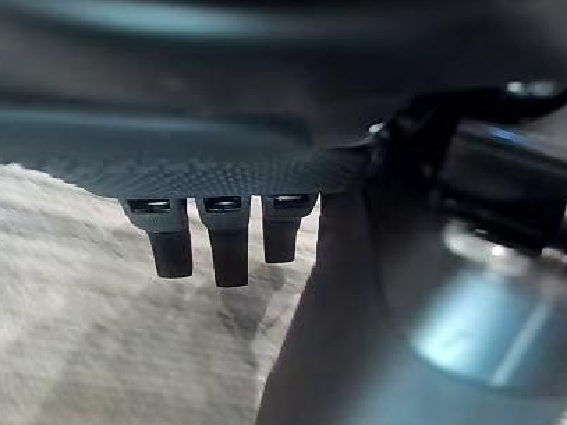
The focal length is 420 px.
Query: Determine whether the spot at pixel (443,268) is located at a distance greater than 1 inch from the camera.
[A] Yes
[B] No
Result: [A] Yes
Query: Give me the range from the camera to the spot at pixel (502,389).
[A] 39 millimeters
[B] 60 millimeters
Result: [B] 60 millimeters
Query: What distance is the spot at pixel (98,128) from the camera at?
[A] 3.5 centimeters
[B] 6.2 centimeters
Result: [B] 6.2 centimeters
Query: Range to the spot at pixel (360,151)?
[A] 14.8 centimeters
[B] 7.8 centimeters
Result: [B] 7.8 centimeters
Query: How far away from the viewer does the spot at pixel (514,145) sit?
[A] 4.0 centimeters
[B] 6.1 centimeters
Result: [B] 6.1 centimeters
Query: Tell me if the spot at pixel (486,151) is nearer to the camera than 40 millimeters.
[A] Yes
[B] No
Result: [B] No
